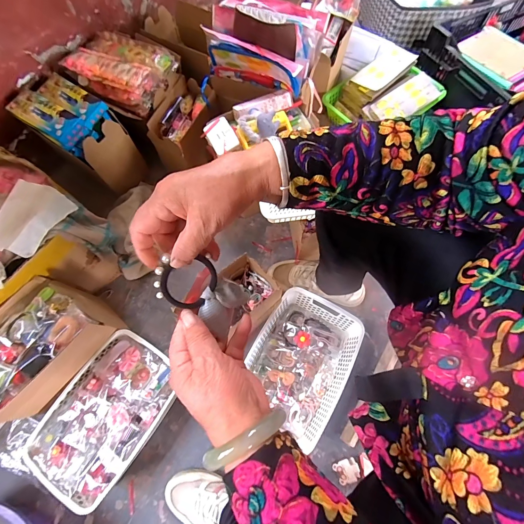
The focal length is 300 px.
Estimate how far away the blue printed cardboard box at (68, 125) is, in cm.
81.1
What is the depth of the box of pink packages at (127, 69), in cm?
78.9
